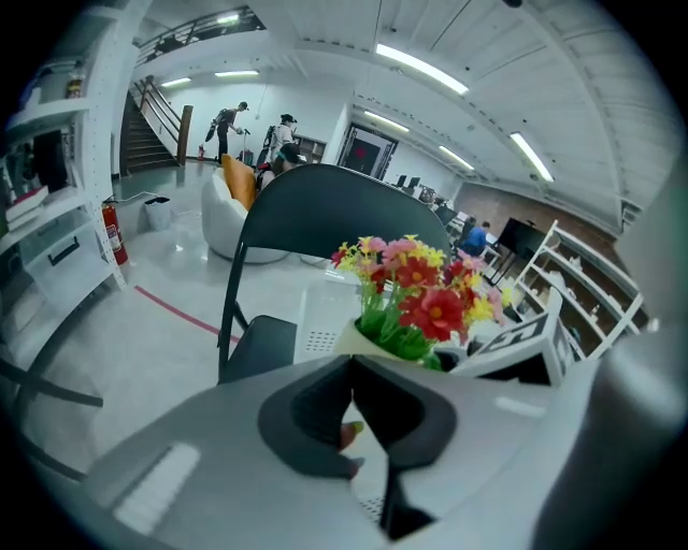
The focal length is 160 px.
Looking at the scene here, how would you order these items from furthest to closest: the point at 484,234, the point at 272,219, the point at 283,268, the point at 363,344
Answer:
the point at 484,234 > the point at 283,268 > the point at 272,219 > the point at 363,344

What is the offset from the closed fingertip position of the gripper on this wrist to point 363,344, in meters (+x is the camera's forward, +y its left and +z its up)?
(0.047, -0.007, -0.018)

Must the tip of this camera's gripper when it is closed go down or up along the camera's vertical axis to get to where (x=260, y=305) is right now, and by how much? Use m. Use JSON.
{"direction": "down", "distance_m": 0.134}

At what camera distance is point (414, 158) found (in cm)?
461.8

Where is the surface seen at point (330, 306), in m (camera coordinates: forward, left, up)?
(0.275, 0.032, -0.057)

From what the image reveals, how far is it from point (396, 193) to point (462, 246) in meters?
4.076

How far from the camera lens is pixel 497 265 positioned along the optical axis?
3.217 m

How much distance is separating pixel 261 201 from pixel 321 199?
109 mm

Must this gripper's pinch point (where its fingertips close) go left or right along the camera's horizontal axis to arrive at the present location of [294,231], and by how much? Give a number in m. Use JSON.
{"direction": "left", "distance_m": 0.107}

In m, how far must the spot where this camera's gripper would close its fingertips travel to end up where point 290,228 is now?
0.242

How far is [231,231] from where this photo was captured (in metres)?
0.860

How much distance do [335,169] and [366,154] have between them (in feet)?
20.964

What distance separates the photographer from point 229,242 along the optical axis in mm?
905

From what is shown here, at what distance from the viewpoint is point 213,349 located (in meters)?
0.572

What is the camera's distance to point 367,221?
0.298 meters

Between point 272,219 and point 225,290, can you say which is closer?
point 272,219

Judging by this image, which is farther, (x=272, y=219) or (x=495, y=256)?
(x=495, y=256)

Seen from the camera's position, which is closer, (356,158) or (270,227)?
(270,227)

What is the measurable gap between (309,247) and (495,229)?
541.5cm

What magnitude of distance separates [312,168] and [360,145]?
6.445m

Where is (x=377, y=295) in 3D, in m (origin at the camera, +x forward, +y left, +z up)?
(0.167, -0.030, -0.023)

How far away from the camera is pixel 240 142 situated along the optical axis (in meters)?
2.740

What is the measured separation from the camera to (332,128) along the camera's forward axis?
2812 millimetres

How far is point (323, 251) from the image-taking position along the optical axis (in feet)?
0.977

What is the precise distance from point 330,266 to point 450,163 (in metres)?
5.918

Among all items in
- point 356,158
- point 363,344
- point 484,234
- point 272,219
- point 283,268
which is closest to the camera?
point 363,344

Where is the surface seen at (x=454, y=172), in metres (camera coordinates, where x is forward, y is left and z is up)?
(4.735, -3.825, 3.712)
